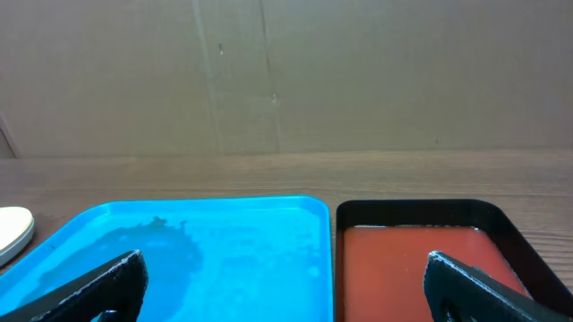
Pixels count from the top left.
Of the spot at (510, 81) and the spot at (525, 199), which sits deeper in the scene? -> The spot at (510, 81)
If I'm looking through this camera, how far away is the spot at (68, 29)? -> 658 mm
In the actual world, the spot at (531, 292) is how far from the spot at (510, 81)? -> 398 mm
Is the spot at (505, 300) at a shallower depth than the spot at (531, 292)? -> Yes
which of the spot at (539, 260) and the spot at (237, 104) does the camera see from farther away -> The spot at (237, 104)
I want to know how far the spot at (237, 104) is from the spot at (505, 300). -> 619 mm
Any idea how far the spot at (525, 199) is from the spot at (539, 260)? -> 181 mm
